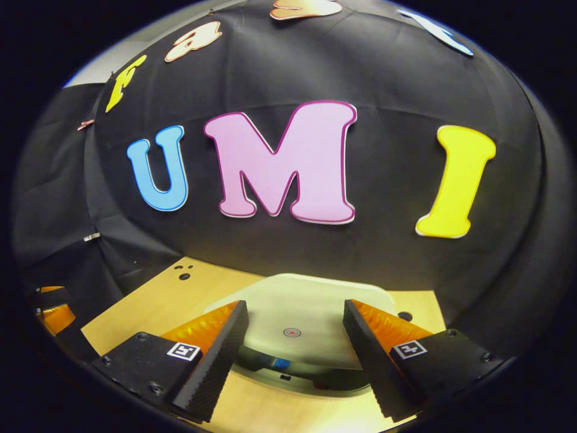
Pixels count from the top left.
how far pixel (x=419, y=249) from pixel (x=432, y=255)
[centimetres]
Answer:
About 5.0 centimetres
Which is the more distant of pixel (x=432, y=255) and pixel (x=210, y=297)?
Answer:
Pixel (x=210, y=297)
How far into the scene is pixel (x=171, y=154), counting from the camera in centimetres?
Answer:
About 46.2 centimetres
distance from camera to pixel (x=193, y=139) in centimetres?
Answer:
About 42.7 centimetres
closest to cam between pixel (x=419, y=249) and pixel (x=148, y=310)?
Answer:
Pixel (x=419, y=249)
In the actual world, pixel (x=148, y=310) is how far from pixel (x=346, y=242) in centimetres?
Answer:
About 71.5 centimetres
